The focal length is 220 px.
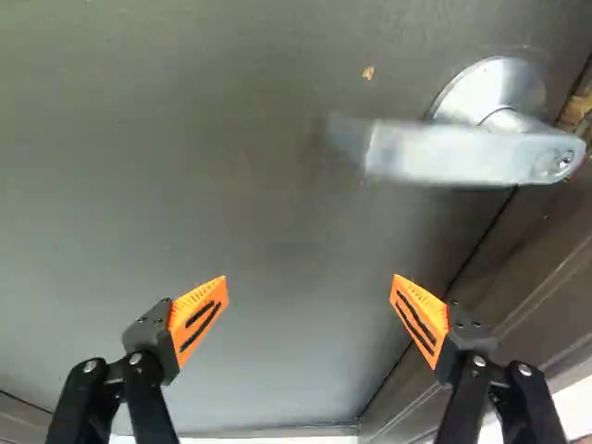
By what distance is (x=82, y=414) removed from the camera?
0.265 feet

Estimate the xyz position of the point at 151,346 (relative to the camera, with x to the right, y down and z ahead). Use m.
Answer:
(-0.075, 0.057, 0.109)

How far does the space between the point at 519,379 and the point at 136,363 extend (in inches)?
6.81

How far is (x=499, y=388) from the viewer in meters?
0.101

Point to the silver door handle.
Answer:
[462, 154]

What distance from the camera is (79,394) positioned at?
8.8 cm

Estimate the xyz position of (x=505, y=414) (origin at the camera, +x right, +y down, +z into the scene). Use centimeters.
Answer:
(9.5, 8.6, 10.0)

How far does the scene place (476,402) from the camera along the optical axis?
0.087 metres

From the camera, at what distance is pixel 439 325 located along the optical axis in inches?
4.83

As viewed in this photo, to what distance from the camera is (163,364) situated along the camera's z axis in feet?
0.371

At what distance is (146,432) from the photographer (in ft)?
0.253

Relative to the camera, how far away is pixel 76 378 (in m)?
0.094
